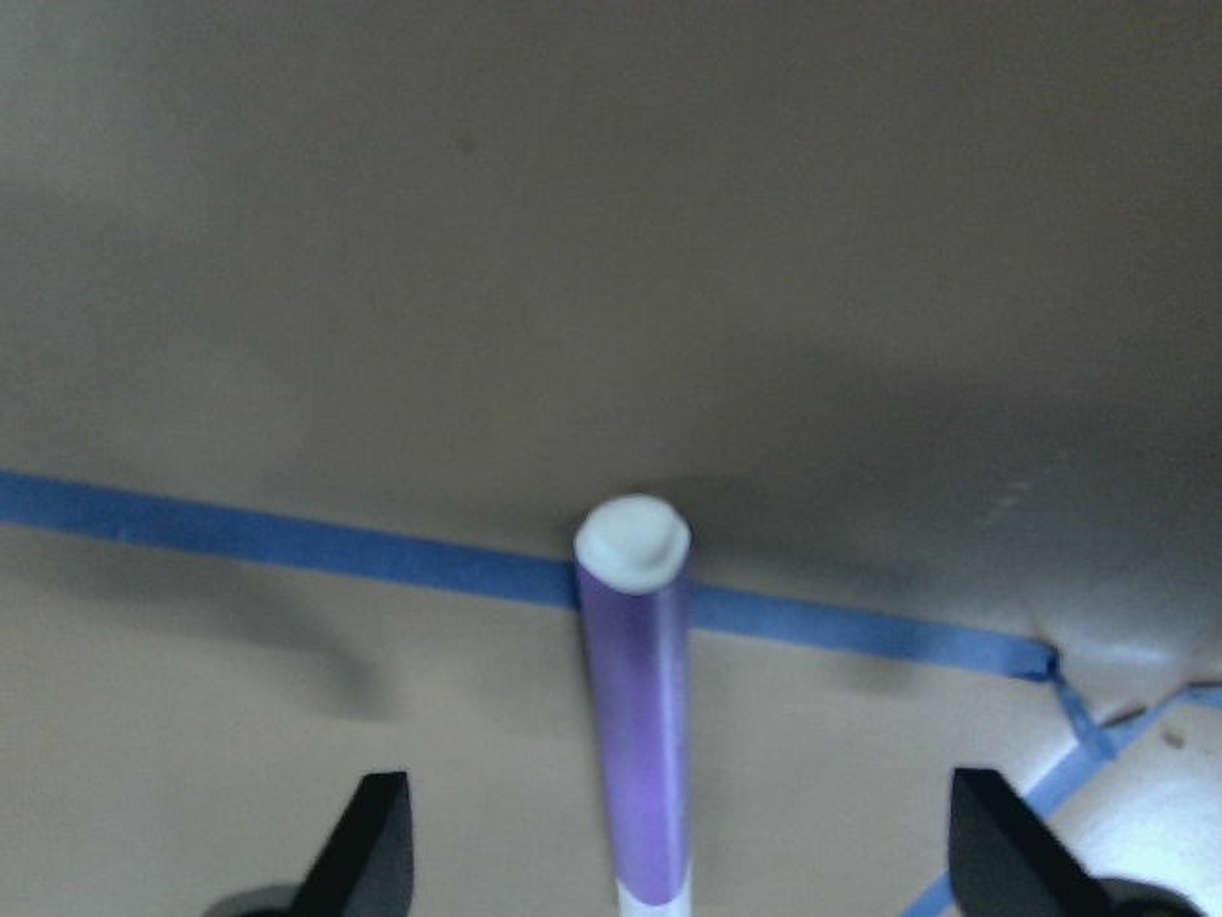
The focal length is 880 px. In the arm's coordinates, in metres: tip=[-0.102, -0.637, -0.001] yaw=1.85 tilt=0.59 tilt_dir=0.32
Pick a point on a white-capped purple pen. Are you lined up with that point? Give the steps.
White-capped purple pen: pixel (634, 543)
Going straight down, the gripper lands at: (683, 765)
Offset right in the picture ≈ -0.009 m
Offset up in the picture ≈ 0.058 m
Picture right, in the arm's axes = (cos(yaw), sin(yaw)) = (cos(1.85), sin(1.85)) = (-0.276, 0.961)
Picture up, in the arm's axes = (-sin(yaw), cos(yaw)) = (-0.961, -0.276)
Move = offset right × picture right + offset up × picture up = -0.009 × (-0.276, 0.961) + 0.058 × (-0.961, -0.276) = (-0.053, -0.025) m
Target = tip + move = (-0.102, -0.637) + (-0.053, -0.025) = (-0.155, -0.662) m
Distance to move = √((-0.053)² + (-0.025)²) = 0.059 m
Lined up (within 0.02 m)? 0.059 ≥ 0.02, so no
